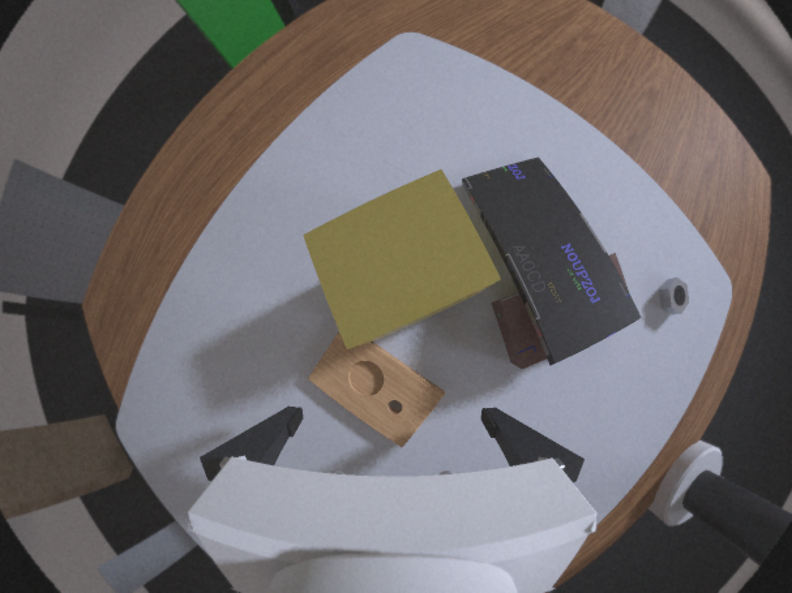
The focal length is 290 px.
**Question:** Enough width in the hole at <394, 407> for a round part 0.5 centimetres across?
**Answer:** yes

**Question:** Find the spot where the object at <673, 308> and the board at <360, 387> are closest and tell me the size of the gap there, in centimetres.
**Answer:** 18.9 centimetres

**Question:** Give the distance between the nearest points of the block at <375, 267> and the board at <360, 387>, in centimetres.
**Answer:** 0.6 centimetres

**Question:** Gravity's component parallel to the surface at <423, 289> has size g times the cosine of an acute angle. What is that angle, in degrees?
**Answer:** 90°

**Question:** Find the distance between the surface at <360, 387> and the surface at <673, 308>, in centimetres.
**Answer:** 24.6 centimetres

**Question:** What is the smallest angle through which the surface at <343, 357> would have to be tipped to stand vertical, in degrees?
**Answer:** 90°

